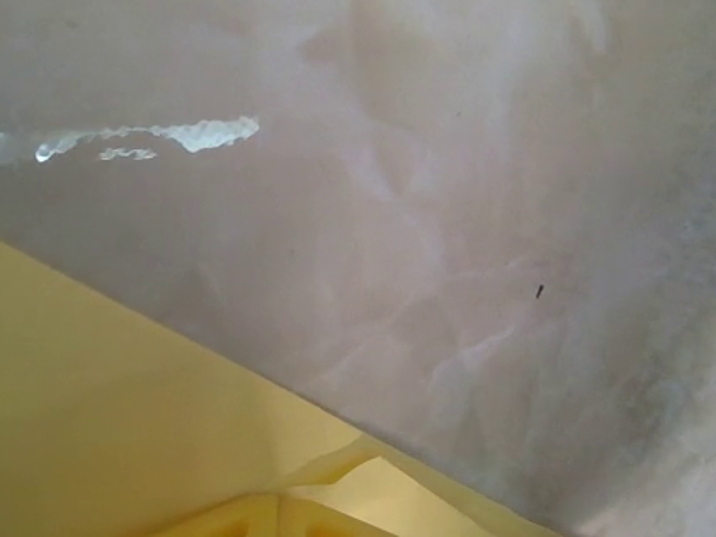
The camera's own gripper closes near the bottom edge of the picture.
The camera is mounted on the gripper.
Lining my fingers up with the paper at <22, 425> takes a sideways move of 2.6 cm left.
